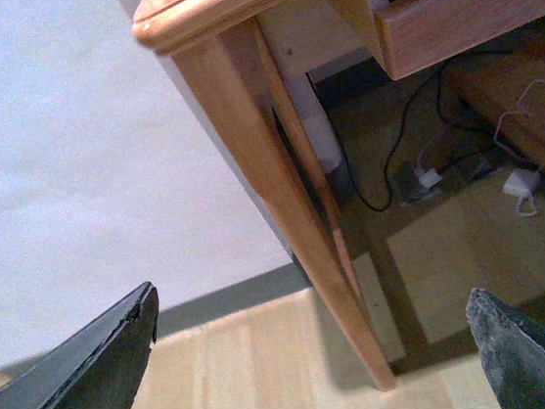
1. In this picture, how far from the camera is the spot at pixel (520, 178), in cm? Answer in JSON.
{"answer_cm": 89}
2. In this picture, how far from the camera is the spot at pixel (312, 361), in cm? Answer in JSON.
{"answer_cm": 82}
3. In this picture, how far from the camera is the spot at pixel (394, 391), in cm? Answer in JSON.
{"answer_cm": 71}
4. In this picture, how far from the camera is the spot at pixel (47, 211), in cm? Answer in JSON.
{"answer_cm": 69}
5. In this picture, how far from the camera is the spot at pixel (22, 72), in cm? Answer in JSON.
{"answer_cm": 53}
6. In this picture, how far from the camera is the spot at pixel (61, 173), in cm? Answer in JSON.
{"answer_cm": 64}
